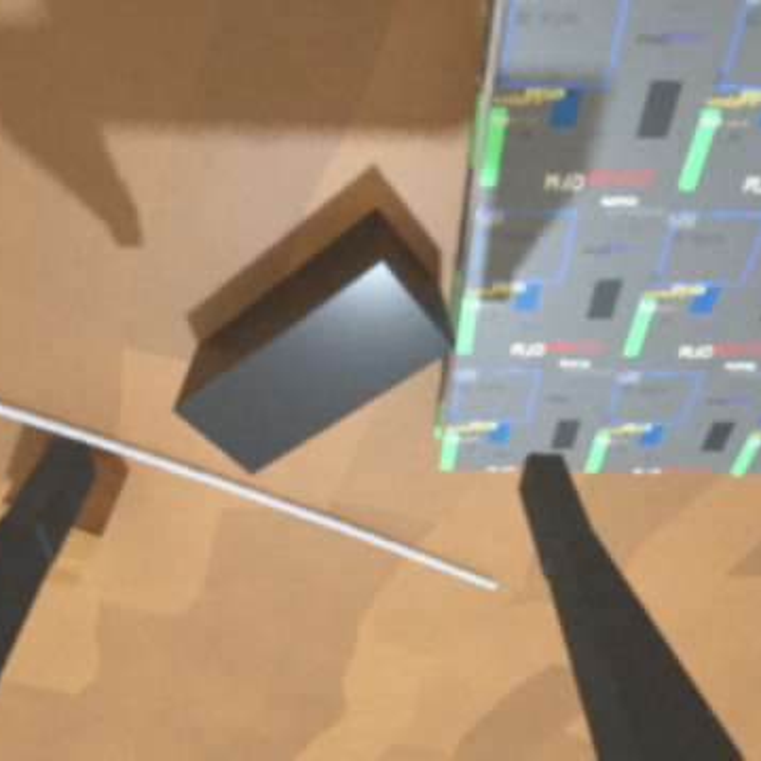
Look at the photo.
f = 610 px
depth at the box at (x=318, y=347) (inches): 6.4
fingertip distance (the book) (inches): 4.9
